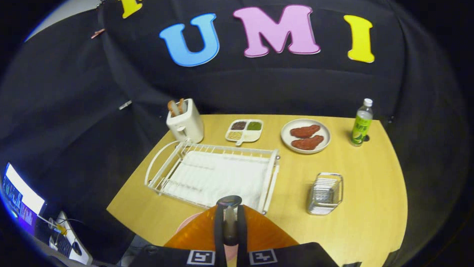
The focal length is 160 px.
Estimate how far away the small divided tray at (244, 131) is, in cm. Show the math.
Real size ≈ 16.1 cm
Edges: (226, 132), (261, 132)
Size in the image = 261 - 226 = 35 px
Distance from the camera = focal length * real size / size in the image = 160 * 16.1 / 35 = 73.6 cm
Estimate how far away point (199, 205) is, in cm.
46.4
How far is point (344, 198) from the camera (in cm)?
38.1
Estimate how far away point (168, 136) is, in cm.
84.0
